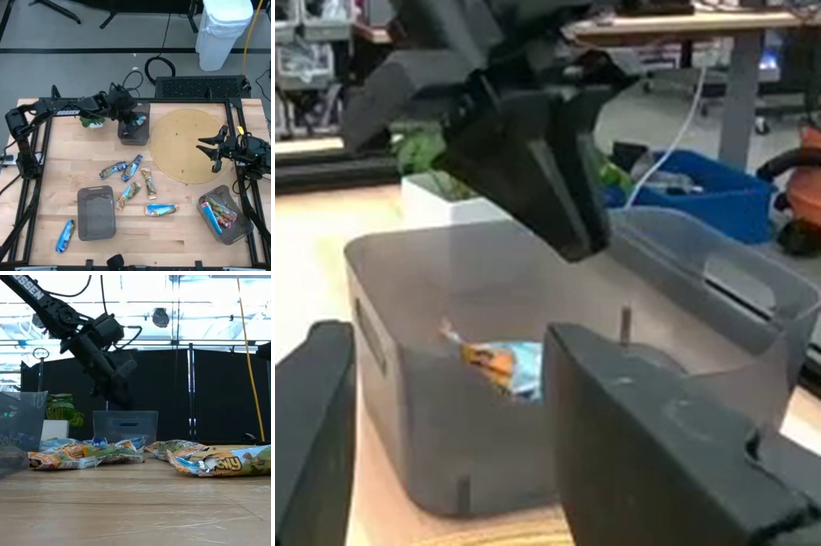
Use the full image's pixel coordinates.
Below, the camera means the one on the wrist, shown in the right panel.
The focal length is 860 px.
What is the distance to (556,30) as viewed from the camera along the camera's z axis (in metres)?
0.397

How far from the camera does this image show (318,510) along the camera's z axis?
72mm

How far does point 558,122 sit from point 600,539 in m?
0.326

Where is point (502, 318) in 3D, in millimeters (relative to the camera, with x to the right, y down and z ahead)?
(-27, 25, 485)

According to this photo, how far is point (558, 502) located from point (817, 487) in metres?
0.320

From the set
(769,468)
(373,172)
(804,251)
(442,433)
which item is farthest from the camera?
(804,251)

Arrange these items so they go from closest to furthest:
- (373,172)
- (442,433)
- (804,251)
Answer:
(442,433) → (373,172) → (804,251)

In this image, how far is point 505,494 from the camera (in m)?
0.366

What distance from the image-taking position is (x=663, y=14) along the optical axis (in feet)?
9.081

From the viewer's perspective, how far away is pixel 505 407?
1.144ft

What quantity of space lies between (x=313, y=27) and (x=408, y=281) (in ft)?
6.036

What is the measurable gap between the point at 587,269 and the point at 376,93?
7.98 inches

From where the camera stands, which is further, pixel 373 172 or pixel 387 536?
pixel 373 172

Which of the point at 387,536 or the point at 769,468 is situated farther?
the point at 387,536

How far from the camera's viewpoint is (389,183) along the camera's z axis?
778 mm

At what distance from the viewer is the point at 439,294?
0.462m

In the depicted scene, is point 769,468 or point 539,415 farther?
point 539,415

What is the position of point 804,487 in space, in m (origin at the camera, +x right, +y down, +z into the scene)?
(0.018, 0.016, 0.070)

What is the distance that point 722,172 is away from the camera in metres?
3.033

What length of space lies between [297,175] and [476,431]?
0.462 m

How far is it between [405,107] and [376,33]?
2.020m

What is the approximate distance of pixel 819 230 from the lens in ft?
9.649

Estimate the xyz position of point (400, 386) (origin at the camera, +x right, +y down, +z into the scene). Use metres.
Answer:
(-0.062, 0.046, 0.348)
